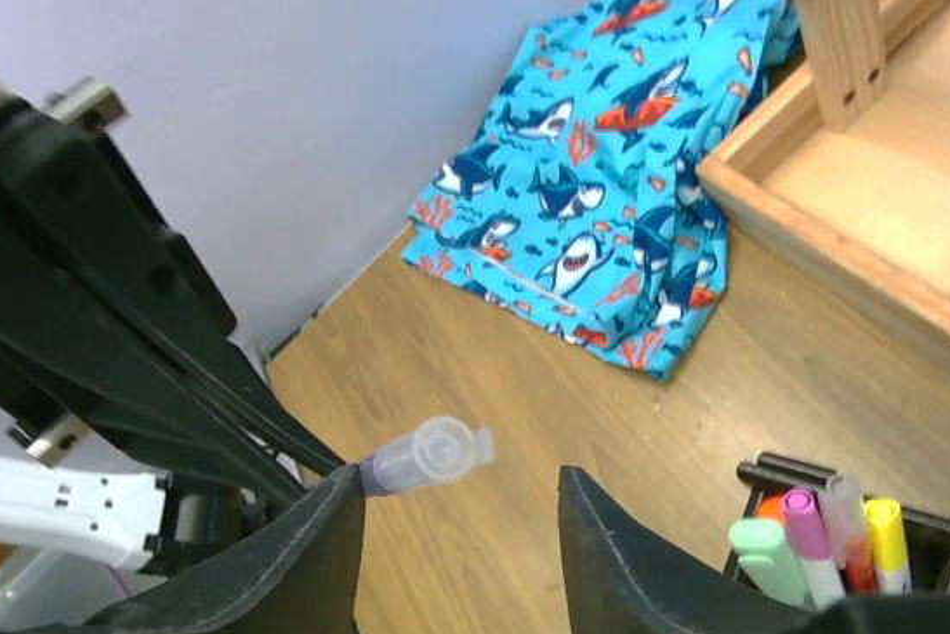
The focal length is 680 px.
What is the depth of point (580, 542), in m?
0.111
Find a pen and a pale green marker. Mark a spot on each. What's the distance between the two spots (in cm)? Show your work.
Pen: at (799, 502), depth: about 24.7 cm
Pale green marker: at (768, 561), depth: about 26.5 cm
Difference across the image: about 2.6 cm
Depth difference = 26.5 - 24.7 = 1.8 cm
Distance = sqrt(difference across the image^2 + depth difference^2) = sqrt(2.6^2 + 1.8^2) = 3.2 cm
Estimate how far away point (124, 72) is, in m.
0.568
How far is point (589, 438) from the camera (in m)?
0.514
